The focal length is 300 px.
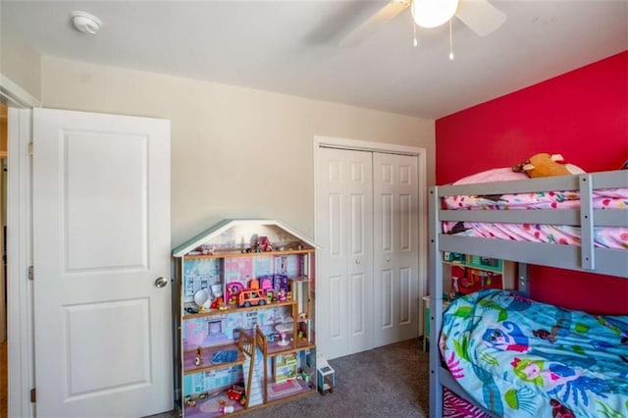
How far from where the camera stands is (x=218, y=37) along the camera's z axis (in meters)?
1.68

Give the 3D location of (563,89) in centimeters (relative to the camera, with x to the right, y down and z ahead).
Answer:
(180, -86, 215)

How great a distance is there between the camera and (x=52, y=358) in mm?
1768

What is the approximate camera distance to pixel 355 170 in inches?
112

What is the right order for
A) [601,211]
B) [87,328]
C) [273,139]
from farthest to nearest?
[273,139]
[87,328]
[601,211]

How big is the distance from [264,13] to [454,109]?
2.12 metres

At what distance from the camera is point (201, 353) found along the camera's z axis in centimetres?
206

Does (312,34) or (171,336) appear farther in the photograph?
(171,336)

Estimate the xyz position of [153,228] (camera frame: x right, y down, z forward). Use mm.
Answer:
(-1052, 125, 1958)

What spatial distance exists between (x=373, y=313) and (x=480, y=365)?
4.69 feet

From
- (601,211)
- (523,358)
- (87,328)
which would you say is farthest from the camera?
(87,328)

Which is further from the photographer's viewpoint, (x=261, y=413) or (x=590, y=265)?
(x=261, y=413)

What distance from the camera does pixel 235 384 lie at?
2227 millimetres

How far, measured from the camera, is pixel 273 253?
6.93ft

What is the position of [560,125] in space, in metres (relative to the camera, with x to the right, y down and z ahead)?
(1.80, -0.61, 2.18)

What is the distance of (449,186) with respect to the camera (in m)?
1.76

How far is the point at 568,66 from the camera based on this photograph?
203 cm

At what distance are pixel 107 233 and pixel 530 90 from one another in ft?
10.6

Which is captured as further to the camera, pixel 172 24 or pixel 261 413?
pixel 261 413

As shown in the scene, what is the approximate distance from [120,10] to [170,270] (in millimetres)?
1480

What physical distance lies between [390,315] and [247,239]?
5.63 ft

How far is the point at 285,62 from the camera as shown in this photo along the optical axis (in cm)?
196

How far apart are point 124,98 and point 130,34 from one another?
519 millimetres
